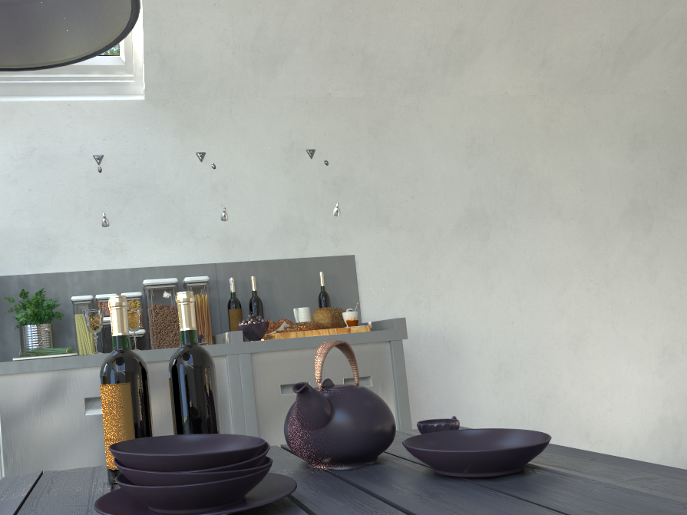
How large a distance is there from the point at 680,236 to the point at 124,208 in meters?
3.32

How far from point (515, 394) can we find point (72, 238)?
2.56 meters

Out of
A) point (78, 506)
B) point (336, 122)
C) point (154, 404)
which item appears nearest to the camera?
point (78, 506)

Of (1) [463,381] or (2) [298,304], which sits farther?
(1) [463,381]

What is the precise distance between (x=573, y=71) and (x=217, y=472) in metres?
3.94

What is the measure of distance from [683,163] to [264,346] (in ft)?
10.0

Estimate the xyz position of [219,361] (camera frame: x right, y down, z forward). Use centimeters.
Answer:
(-54, 45, 285)

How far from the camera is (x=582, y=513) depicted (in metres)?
0.82

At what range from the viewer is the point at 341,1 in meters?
3.50

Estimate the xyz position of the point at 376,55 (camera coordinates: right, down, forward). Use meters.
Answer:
(0.18, -1.08, 3.75)

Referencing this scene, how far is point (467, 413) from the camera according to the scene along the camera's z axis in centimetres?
380

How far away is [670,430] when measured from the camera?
4207mm

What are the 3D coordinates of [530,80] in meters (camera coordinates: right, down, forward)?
(1.07, -1.01, 4.17)

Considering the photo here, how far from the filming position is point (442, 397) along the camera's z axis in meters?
3.77

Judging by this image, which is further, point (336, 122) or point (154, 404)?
point (336, 122)

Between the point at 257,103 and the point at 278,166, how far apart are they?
36 centimetres

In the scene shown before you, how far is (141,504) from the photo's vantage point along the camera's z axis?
3.06ft

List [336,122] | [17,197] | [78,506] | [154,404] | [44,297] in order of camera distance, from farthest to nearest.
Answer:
[336,122] > [17,197] > [44,297] > [154,404] > [78,506]

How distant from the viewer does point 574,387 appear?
404cm

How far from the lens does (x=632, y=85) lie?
4.43 meters

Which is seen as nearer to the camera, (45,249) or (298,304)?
(45,249)

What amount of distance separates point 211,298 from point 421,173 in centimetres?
140

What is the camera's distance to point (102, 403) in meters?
1.17
